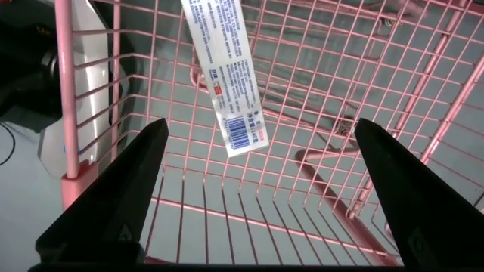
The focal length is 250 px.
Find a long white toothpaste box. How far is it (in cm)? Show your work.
Pixel: (225, 72)
Opposite edges: (205, 79), (253, 65)
Span in pixels = √((253 - 205)² + (79 - 65)²) = 50 px
True span ≈ 4.3 cm
Distance = focal length × true span / span in pixels = 250 × 4.3 / 50 = 21.5 cm
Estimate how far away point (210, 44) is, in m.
0.197
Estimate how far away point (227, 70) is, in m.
0.208
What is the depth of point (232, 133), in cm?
23.7
